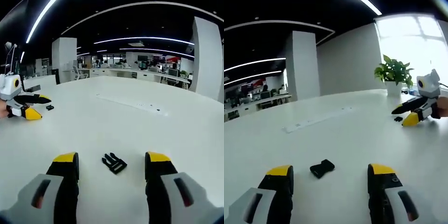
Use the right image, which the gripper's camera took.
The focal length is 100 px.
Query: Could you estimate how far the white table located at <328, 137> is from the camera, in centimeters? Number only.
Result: 20.2
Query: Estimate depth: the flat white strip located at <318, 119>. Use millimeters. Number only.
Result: 311
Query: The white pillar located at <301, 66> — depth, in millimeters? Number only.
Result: 2388
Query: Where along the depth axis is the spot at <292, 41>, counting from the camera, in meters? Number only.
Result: 2.093
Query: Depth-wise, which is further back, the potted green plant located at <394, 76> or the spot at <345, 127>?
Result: potted green plant located at <394, 76>
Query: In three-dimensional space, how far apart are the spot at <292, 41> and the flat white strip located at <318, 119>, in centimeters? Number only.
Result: 285.3
